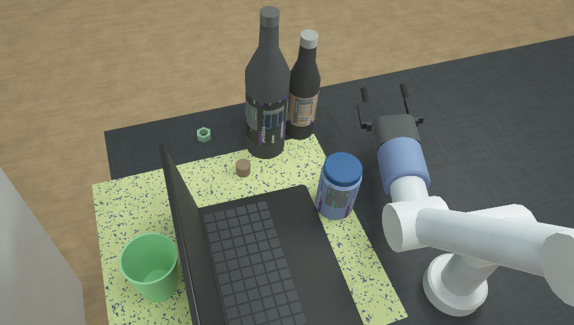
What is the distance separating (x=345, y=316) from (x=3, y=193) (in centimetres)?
68.7

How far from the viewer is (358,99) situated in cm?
100.9

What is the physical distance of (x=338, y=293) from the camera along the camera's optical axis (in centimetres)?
71.7

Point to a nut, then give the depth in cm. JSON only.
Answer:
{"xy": [202, 132], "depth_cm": 91.6}

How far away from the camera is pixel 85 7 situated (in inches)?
85.33

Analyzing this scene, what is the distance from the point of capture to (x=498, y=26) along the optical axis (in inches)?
89.54

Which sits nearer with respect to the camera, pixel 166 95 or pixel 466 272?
pixel 466 272

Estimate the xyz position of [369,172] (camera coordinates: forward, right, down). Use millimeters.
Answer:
(885, 160, 20)

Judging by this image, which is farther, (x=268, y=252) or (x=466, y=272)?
(x=268, y=252)

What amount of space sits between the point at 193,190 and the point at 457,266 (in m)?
0.461

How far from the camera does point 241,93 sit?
6.142 ft

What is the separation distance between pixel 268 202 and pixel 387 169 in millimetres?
218

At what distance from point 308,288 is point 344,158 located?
216 mm

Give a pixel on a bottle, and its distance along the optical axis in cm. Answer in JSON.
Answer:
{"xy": [267, 91], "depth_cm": 75.0}

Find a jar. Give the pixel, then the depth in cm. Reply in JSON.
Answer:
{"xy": [338, 185], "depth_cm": 73.1}

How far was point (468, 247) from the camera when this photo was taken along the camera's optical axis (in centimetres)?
56.5

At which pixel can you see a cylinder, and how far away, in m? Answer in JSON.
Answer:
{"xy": [243, 168], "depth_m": 0.841}

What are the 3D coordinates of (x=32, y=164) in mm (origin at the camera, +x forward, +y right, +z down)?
(1590, -883, 6)

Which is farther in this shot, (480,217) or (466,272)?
(466,272)

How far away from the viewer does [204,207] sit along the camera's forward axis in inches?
31.47

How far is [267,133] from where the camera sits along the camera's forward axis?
2.723 ft
